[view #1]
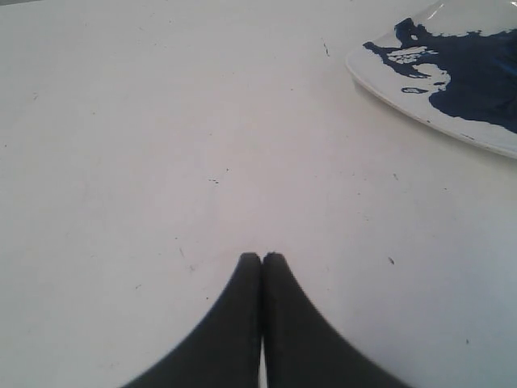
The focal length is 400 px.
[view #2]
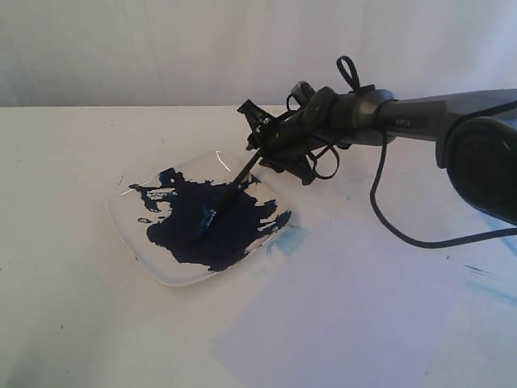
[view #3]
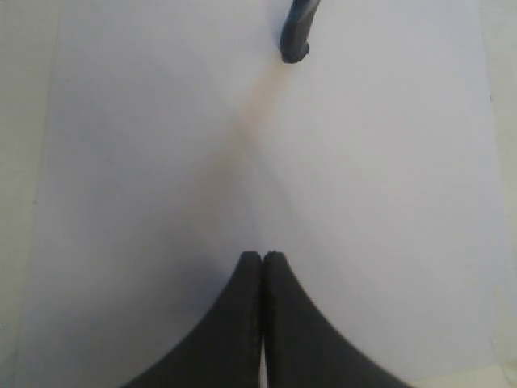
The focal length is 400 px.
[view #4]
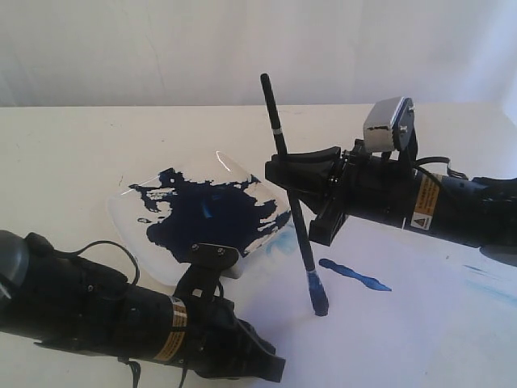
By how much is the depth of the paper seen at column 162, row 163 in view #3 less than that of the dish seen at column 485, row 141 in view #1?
16.3 cm.

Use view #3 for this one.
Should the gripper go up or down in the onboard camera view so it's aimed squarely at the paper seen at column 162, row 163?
Up.

